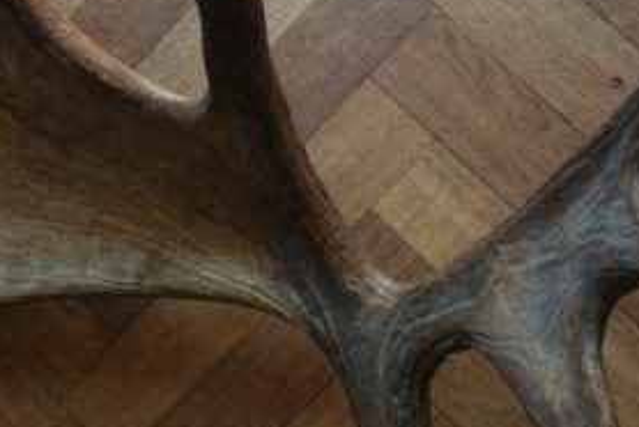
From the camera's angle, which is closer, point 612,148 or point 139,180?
point 612,148

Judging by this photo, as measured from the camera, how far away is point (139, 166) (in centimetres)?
115

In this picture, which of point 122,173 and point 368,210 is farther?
point 368,210

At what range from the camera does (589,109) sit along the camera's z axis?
134 cm

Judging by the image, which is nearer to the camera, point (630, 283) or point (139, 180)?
point (630, 283)

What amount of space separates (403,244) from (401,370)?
330 millimetres

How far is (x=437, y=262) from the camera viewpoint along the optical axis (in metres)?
1.35

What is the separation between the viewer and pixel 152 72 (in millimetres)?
1425

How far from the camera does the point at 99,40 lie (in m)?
1.44

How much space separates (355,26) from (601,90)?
0.94 ft

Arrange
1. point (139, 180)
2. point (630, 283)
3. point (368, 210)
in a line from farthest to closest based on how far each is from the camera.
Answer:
1. point (368, 210)
2. point (139, 180)
3. point (630, 283)

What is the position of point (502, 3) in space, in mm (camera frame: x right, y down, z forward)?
(206, -239, 1361)

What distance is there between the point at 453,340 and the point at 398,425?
0.10m

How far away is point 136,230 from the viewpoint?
1189 millimetres

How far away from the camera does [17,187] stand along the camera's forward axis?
1.22 metres

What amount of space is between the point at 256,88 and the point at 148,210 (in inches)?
8.5

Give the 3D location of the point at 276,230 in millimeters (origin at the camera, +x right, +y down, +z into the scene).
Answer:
(-41, 17, 1128)

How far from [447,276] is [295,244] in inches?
6.4

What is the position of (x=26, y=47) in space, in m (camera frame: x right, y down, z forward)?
(-0.28, -0.16, 1.10)

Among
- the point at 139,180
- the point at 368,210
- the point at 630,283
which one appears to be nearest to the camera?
the point at 630,283

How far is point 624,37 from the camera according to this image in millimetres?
1342

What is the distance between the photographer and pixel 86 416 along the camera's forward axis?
1.44m

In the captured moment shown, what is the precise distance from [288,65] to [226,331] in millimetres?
327
